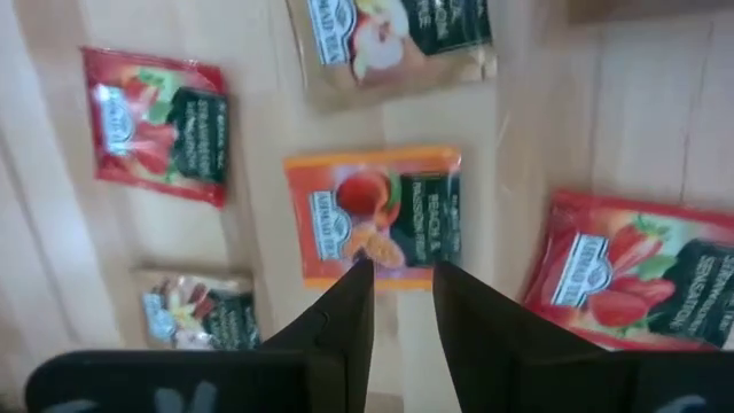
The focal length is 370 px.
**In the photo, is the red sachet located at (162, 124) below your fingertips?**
No.

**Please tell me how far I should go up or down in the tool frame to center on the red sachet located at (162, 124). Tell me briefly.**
Moving 3.2 centimetres up aligns it.

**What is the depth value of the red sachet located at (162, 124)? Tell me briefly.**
17.4 centimetres from the camera.

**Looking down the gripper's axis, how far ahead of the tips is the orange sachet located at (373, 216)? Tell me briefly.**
It's 5.5 centimetres.

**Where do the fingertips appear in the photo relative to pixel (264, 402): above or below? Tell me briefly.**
The fingertips appear above pixel (264, 402) in the photo.

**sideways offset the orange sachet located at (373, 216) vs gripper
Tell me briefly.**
0.9 centimetres left, approximately.

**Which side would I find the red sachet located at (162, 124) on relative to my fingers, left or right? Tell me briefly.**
Left, judging by the image.

